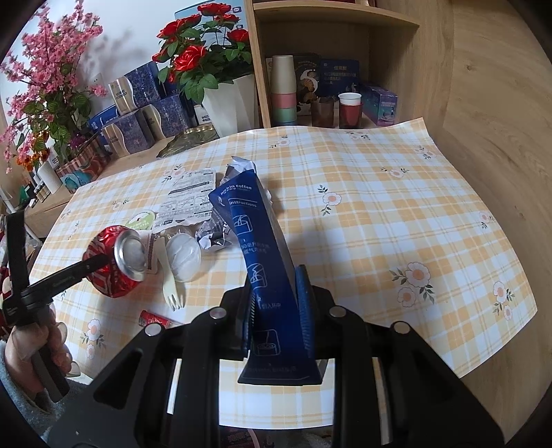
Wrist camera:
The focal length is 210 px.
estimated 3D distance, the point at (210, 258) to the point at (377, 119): 62.9 cm.
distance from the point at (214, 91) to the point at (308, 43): 44.8 cm.
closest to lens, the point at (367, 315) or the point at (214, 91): The point at (367, 315).
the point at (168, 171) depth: 47.1 cm.
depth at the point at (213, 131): 67.4 cm.
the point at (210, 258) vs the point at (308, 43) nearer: The point at (210, 258).
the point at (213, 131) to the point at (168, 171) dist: 28.2 cm.
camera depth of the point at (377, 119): 56.9 cm.
